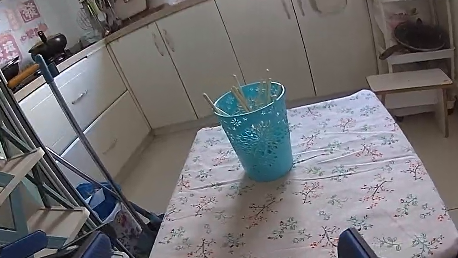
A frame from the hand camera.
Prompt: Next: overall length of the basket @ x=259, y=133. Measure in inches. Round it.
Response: The estimated length of the basket @ x=259, y=133 is 8 inches.

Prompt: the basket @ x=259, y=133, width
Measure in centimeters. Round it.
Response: The basket @ x=259, y=133 measures 12 centimeters across.

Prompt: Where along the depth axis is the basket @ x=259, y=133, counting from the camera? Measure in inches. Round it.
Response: The basket @ x=259, y=133 has a depth from the camera of 19 inches.

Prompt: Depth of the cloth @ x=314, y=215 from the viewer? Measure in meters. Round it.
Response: In camera coordinates, the cloth @ x=314, y=215 has a depth of 0.43 meters.

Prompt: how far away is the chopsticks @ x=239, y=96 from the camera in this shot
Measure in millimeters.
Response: The chopsticks @ x=239, y=96 is at a depth of 547 millimeters.

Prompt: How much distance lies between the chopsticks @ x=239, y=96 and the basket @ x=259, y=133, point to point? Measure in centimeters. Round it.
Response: In the real scene, the chopsticks @ x=239, y=96 and the basket @ x=259, y=133 are separated by 11 centimeters, point to point.

